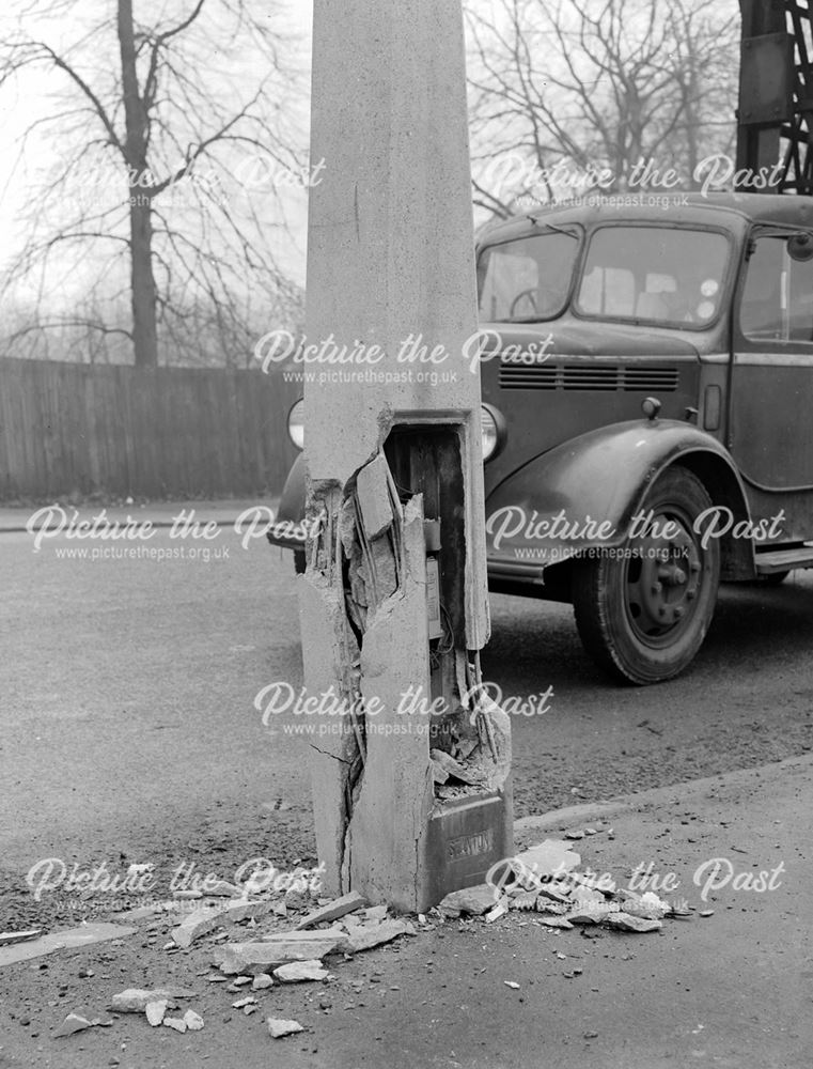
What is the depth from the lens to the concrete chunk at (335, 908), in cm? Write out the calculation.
Edges: (296, 929), (362, 897)
Actual size parallel to the image plane ≈ 19.0 cm
Size in pixels = √((362 − 296)² + (929 − 897)²) = 73 px
Focal length ≈ 1320 px
Distance = focal length × actual size ÷ size in pixels = 1320 × 19.0 ÷ 73 = 343.6 cm
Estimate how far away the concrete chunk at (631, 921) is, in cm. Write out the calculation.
Edges: (607, 918), (660, 930)
Actual size parallel to the image plane ≈ 14.1 cm
Size in pixels = √((660 − 607)² + (930 − 918)²) = 54 px
Distance = focal length × actual size ÷ size in pixels = 1320 × 14.1 ÷ 54 = 344.7 cm
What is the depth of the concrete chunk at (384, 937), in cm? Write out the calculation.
Edges: (345, 948), (415, 928)
Actual size parallel to the image plane ≈ 18.3 cm
Size in pixels = √((415 − 345)² + (948 − 928)²) = 73 px
Distance = focal length × actual size ÷ size in pixels = 1320 × 18.3 ÷ 73 = 330.9 cm
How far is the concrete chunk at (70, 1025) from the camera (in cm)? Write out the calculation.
Edges: (54, 1034), (90, 1021)
Actual size parallel to the image plane ≈ 8.6 cm
Size in pixels = √((90 − 54)² + (1034 − 1021)²) = 38 px
Distance = focal length × actual size ÷ size in pixels = 1320 × 8.6 ÷ 38 = 298.7 cm
